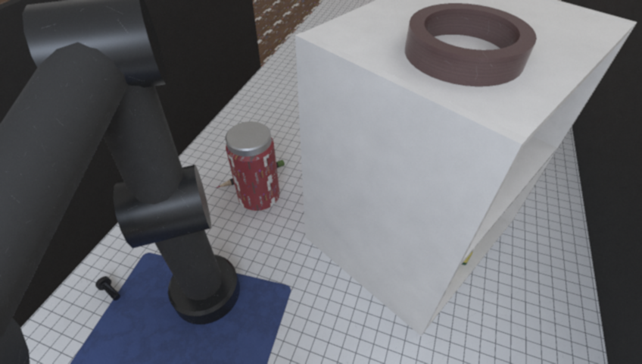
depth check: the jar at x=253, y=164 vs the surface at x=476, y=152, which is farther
jar at x=253, y=164

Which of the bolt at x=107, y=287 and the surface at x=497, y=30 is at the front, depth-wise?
surface at x=497, y=30

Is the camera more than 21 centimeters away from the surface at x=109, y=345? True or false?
True

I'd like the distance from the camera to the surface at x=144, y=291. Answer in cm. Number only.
52.1

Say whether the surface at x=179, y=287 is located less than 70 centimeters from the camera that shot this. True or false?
True

